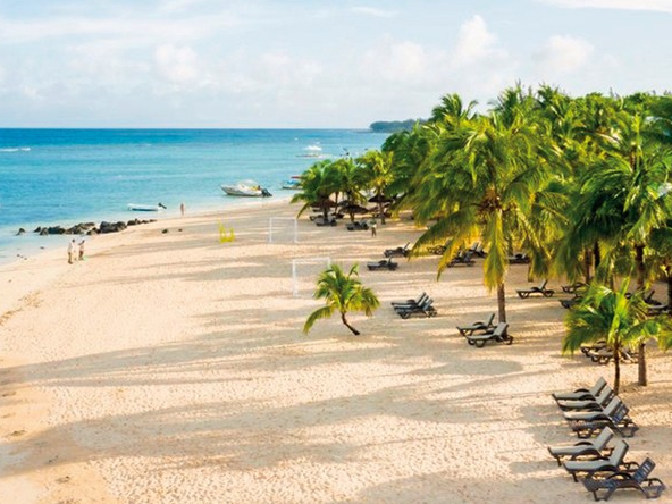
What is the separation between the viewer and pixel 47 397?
19.3 m

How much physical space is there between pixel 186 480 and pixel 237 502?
1.34 metres

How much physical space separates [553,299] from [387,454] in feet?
44.4

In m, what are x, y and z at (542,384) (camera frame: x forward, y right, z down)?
(18.62, 4.60, 2.94)

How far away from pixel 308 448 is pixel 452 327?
9026mm

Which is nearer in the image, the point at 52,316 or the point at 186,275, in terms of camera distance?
the point at 52,316

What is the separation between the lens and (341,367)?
2027cm

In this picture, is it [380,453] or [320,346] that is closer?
[380,453]

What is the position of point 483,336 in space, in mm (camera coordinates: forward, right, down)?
(22090, 3907, 2239)

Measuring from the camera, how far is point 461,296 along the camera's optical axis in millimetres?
27817

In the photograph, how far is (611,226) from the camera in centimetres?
1776

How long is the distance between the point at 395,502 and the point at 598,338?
6545 millimetres

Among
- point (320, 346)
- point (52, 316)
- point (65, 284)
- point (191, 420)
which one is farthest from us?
point (65, 284)

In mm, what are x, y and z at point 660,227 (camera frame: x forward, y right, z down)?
(17106, 6697, -515)

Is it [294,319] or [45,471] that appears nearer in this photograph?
[45,471]

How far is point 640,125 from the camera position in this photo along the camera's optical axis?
25.7m

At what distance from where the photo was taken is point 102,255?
42131mm

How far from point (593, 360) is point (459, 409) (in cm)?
470

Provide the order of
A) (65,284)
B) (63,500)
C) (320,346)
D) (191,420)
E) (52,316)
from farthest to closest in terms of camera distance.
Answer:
(65,284) → (52,316) → (320,346) → (191,420) → (63,500)

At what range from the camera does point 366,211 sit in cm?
4973

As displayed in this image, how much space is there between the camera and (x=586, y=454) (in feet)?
47.4

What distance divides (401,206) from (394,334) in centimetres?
1654

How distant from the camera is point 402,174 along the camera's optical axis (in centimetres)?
3933
